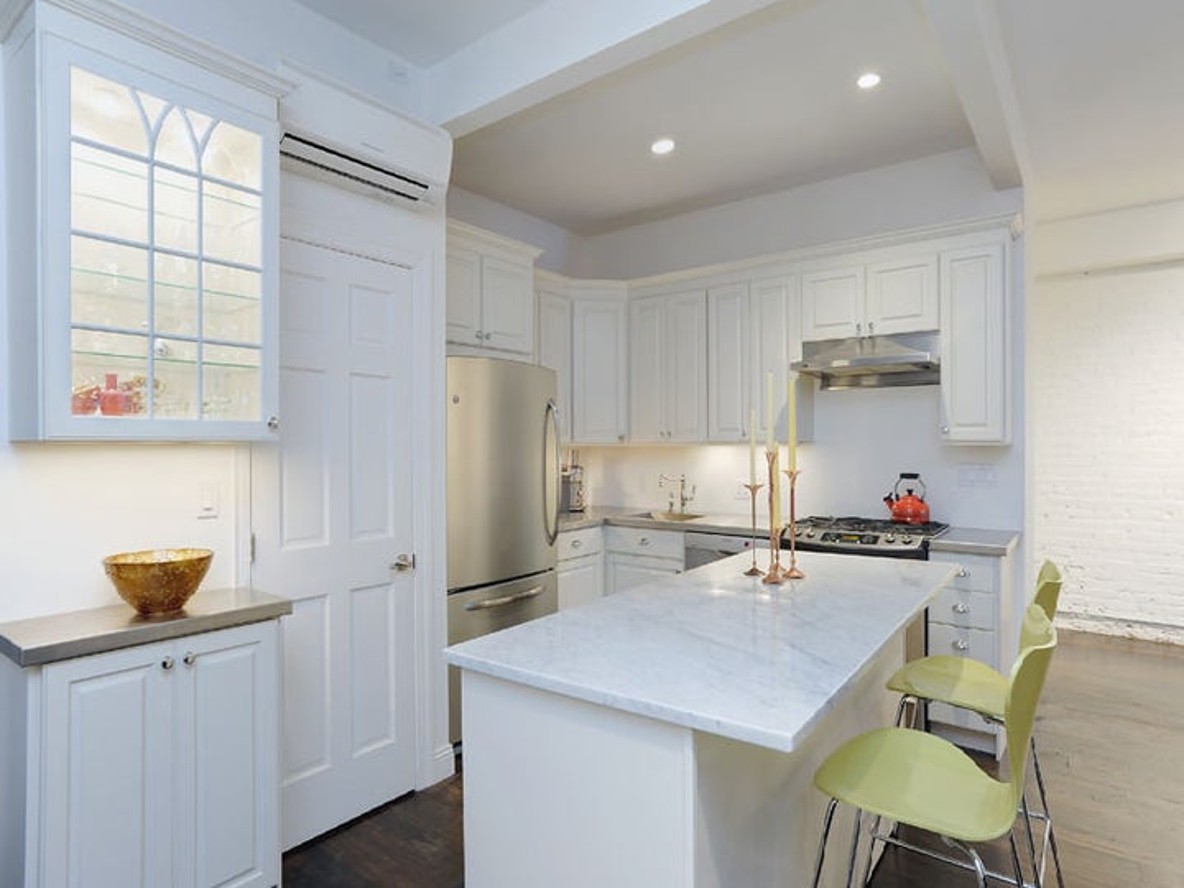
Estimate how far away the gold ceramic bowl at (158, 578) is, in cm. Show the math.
Opposite edges: (103, 566), (213, 555)
Physical span ≈ 30.3 cm
Apparent span = √((213 - 103)² + (566 - 555)²) = 111 px
Focal length ≈ 700 px
Distance = focal length · physical span / apparent span = 700 · 30.3 / 111 = 191.1 cm
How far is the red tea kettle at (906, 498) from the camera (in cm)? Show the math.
Opposite edges: (906, 472), (906, 524)
Physical span ≈ 28.2 cm
Apparent span = 524 - 472 = 52 px
Distance = focal length · physical span / apparent span = 700 · 28.2 / 52 = 379.6 cm
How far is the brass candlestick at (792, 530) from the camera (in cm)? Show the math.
Opposite edges: (793, 469), (793, 580)
Physical span ≈ 34.9 cm
Apparent span = 580 - 469 = 111 px
Distance = focal length · physical span / apparent span = 700 · 34.9 / 111 = 220.1 cm
